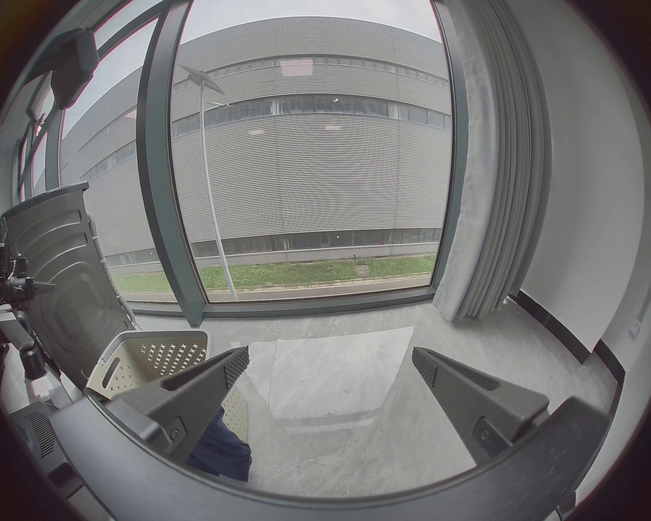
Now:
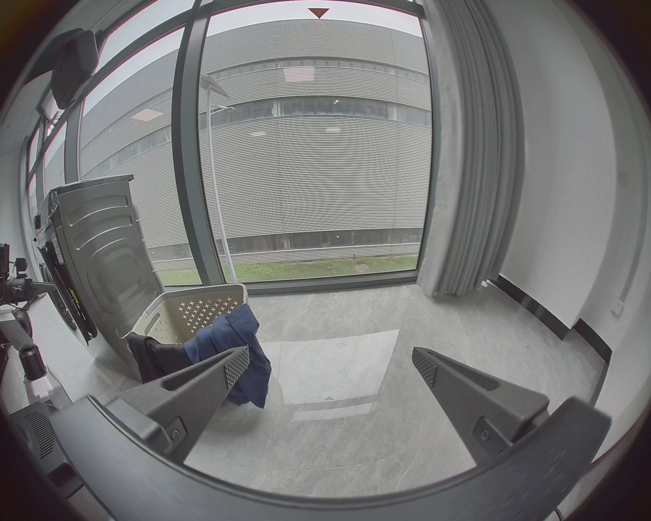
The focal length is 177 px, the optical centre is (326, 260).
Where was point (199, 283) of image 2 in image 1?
[175, 300]
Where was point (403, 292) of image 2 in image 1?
[417, 315]
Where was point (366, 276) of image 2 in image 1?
[373, 294]
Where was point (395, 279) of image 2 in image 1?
[407, 298]
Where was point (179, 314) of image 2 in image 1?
[143, 357]
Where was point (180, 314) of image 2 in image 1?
[144, 357]
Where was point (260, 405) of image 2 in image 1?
[243, 479]
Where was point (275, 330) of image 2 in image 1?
[262, 369]
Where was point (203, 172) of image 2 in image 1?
[176, 172]
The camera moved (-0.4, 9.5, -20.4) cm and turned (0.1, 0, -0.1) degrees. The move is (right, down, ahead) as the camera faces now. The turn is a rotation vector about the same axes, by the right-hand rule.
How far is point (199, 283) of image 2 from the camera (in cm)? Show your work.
Same point in image 1: (175, 300)
Lens distortion: too large to triangulate
Depth by eye: about 109.1 cm
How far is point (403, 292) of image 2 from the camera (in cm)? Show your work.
Same point in image 1: (417, 315)
Lens distortion: too large to triangulate
Depth by eye: about 109.6 cm
